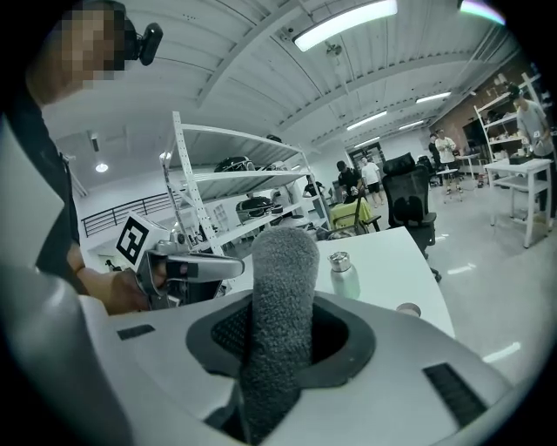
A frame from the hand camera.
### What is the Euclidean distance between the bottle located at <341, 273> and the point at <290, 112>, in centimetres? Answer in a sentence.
The distance separating the bottle located at <341, 273> and the point at <290, 112> is roughly 325.9 centimetres.

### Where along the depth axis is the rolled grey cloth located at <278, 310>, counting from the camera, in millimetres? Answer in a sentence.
The camera is separated from the rolled grey cloth located at <278, 310> by 64 millimetres.

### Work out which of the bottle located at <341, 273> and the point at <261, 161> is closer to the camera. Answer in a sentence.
The nearer to the camera, of the bottle located at <341, 273> and the point at <261, 161>, is the bottle located at <341, 273>.

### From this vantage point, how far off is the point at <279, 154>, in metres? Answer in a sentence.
The point at <279, 154> appears at a camera distance of 1.975 metres.

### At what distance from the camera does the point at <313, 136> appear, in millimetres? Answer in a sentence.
Relative to the camera, the point at <313, 136> sits at a depth of 3846 millimetres.

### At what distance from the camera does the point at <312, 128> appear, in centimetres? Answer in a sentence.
The point at <312, 128> lies at roughly 332.4 centimetres from the camera.

